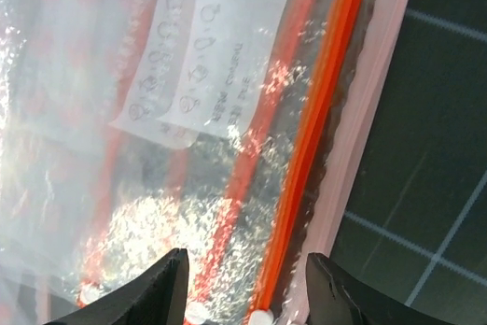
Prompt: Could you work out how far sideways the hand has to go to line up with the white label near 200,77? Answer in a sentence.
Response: The lateral move that lines the hand up with the white label near 200,77 is 1.1 inches to the left.

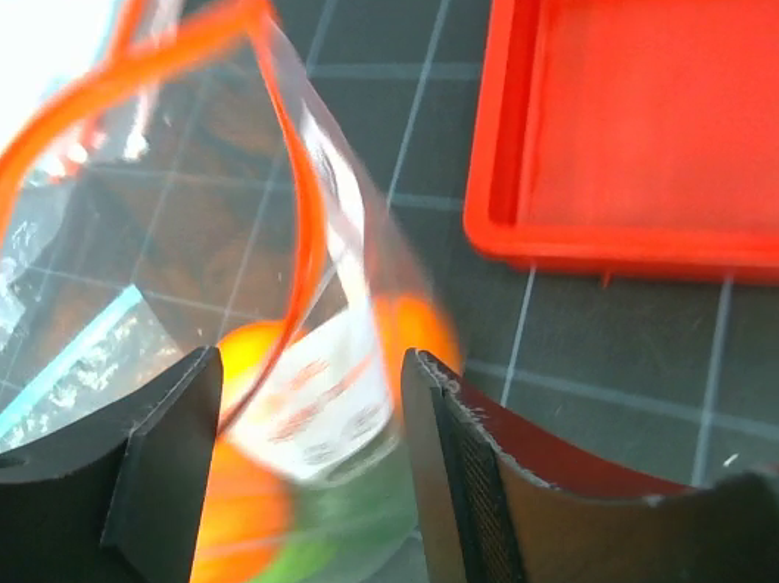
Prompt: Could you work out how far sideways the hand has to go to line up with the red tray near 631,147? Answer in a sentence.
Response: The lateral move that lines the hand up with the red tray near 631,147 is 7.8 inches to the right.

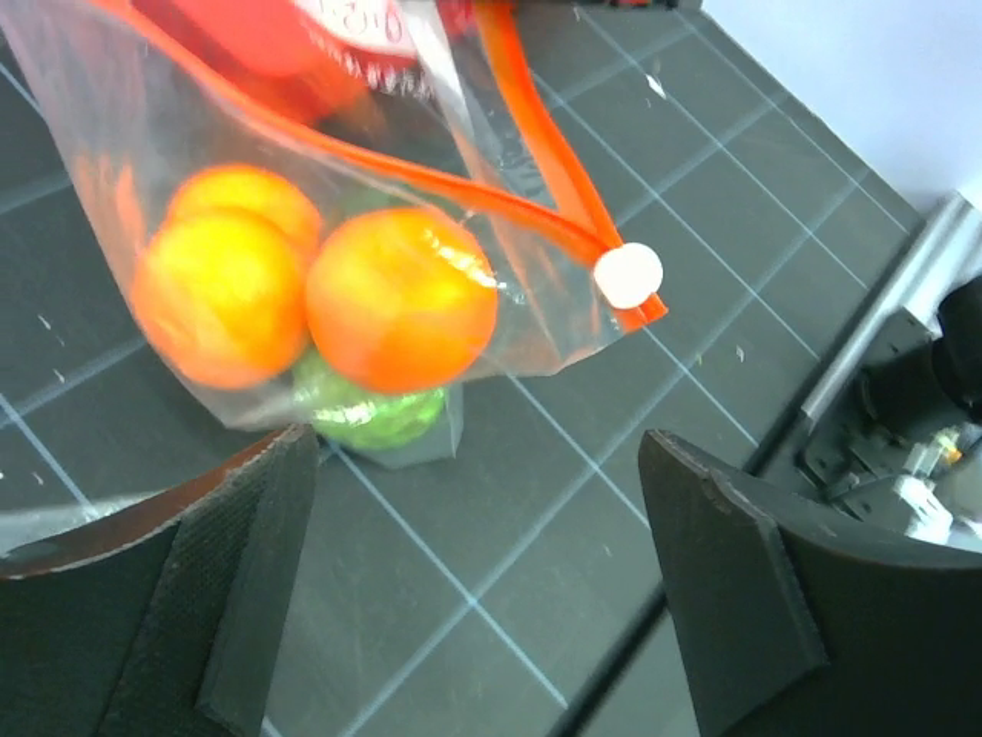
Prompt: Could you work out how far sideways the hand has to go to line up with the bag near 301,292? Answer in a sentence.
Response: The lateral move that lines the hand up with the bag near 301,292 is 2.7 inches to the left.

